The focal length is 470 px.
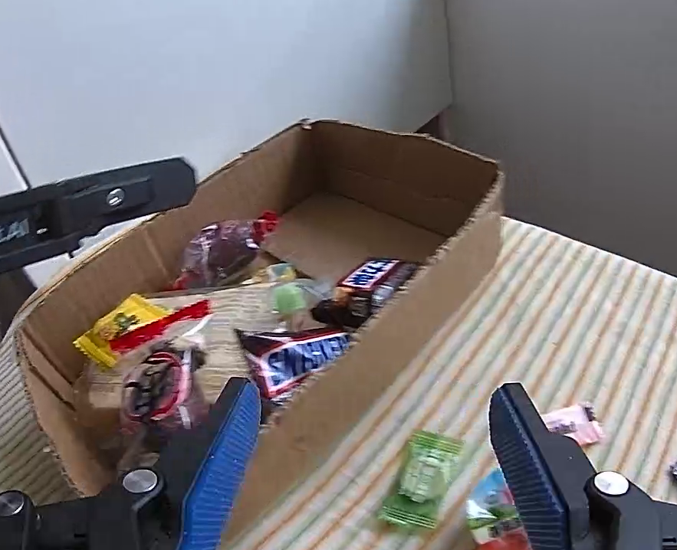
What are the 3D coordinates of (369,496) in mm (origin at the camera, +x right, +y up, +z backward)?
(13, -97, -190)

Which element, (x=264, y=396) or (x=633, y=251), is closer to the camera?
(x=264, y=396)

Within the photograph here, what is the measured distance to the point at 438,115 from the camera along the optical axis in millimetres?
738

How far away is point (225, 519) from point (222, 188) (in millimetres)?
247

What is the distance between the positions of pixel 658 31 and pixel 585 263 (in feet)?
1.39

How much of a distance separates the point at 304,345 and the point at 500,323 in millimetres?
111

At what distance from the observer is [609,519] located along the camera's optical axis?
6.3 cm

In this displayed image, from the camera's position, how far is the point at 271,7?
410 mm

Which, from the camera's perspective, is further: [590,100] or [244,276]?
[590,100]

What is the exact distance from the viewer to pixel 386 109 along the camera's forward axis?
2.001 feet

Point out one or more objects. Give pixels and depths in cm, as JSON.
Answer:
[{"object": "yellow packet", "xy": [119, 325], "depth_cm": 21.3}, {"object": "open cardboard box", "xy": [440, 306], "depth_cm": 22.7}, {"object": "pink wrapper", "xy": [580, 425], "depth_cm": 18.7}, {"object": "red-green packet", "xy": [495, 525], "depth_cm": 15.4}, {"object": "striped cloth", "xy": [637, 322], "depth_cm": 21.9}, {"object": "green candy", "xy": [422, 479], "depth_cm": 18.8}]

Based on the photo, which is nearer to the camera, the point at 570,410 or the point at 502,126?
the point at 570,410

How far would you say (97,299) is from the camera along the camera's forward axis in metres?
0.26

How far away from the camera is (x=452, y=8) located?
0.61 m

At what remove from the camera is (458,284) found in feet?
0.76

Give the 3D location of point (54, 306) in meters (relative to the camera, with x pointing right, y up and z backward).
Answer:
(-0.165, -0.018, -0.239)

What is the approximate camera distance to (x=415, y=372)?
23.2 centimetres

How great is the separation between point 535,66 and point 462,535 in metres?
0.63
